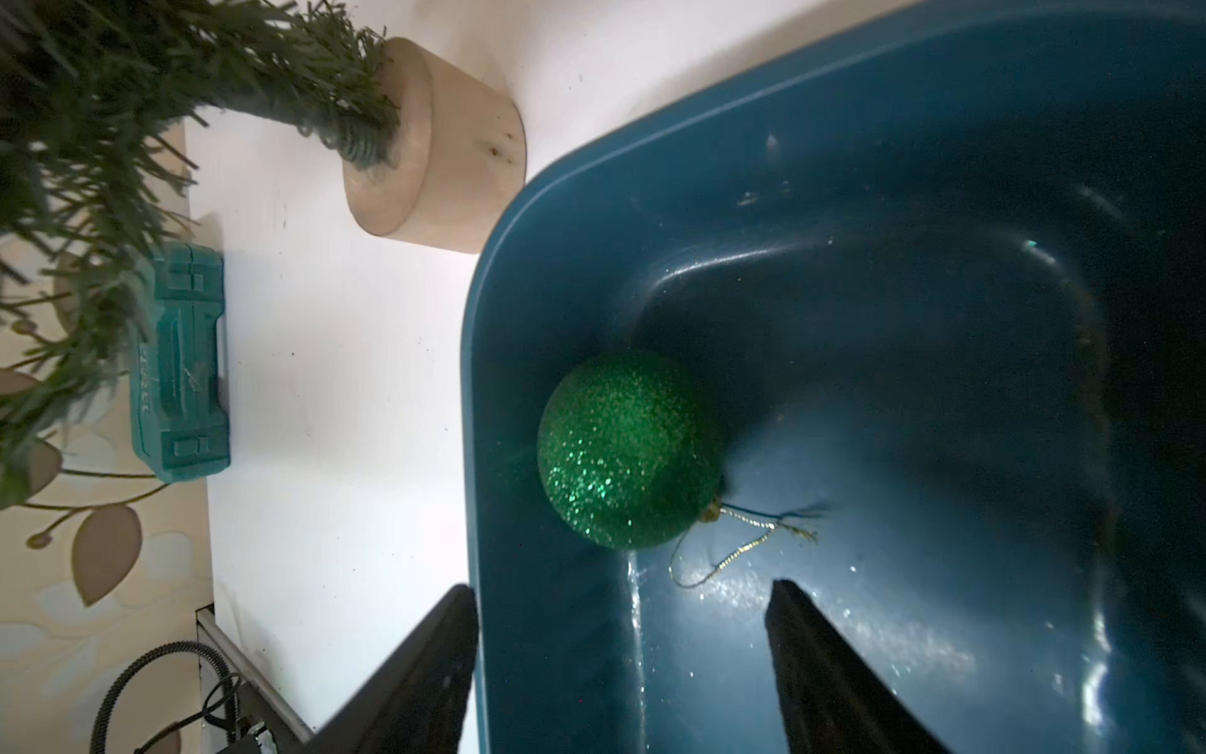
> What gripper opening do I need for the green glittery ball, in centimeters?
5.3 cm
